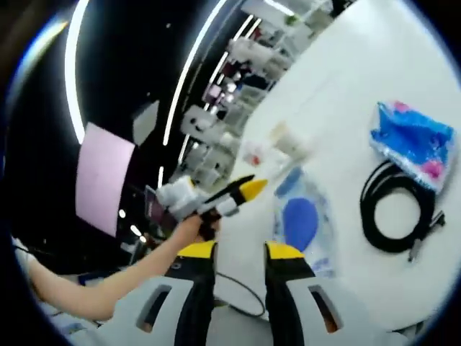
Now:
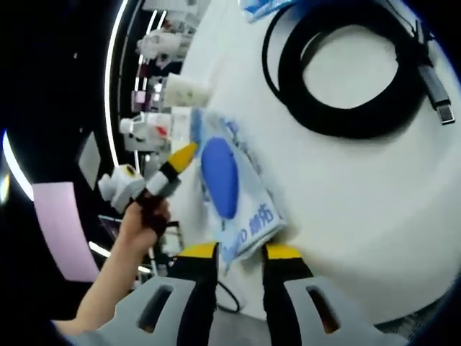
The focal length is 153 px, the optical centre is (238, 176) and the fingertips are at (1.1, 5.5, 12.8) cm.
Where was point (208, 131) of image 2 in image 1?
[302, 190]
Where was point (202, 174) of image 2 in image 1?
[284, 215]
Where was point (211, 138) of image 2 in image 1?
[303, 197]
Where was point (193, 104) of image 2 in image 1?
[291, 155]
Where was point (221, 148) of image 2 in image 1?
[310, 211]
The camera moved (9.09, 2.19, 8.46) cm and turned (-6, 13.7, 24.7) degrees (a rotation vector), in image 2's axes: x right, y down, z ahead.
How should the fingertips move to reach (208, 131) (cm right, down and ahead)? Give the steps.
Match in image 1: (302, 190)
Lens distortion: too large to triangulate
Depth by eye ≈ 20.3 cm
Right of the camera ≈ -4.1 cm
Down from the camera ≈ -6.2 cm
Offset = (right, down, depth) − fingertips = (-4.1, -6.2, 20.3) − (1.1, 5.5, 12.8) = (-5.2, -11.7, 7.5) cm
If I closed now, would that point be between the fingertips? no
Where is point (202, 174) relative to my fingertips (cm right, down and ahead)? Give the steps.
Match in image 1: (284, 215)
Lens distortion: too large to triangulate
Depth by eye ≈ 22.8 cm
Right of the camera = (x − centre x) × depth ÷ focal length = (202 − 238) × 22.8 ÷ 153 = -5.4 cm
Down from the camera = (y − centre y) × depth ÷ focal length = (174 − 176) × 22.8 ÷ 153 = -0.3 cm
Offset = (right, down, depth) − fingertips = (-5.4, -0.3, 22.8) − (1.1, 5.5, 12.8) = (-6.5, -5.8, 10.0) cm
If I closed now, would that point be between the fingertips? no
